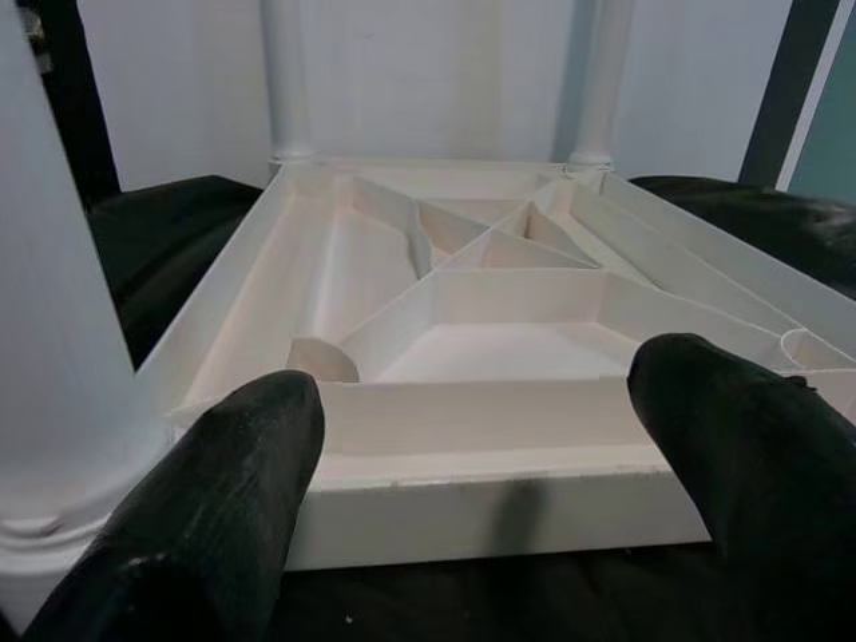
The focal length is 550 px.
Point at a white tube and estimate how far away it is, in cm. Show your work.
Pixel: (607, 54)
Edges: (586, 79), (620, 85)
Size in the image = √((620 - 586)² + (85 - 79)²) = 35 px
True size ≈ 3.6 cm
Depth = focal length × true size / size in the image = 550 × 3.6 / 35 = 56.6 cm
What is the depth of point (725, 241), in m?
0.357
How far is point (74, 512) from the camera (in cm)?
13.3
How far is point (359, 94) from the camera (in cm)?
57.3
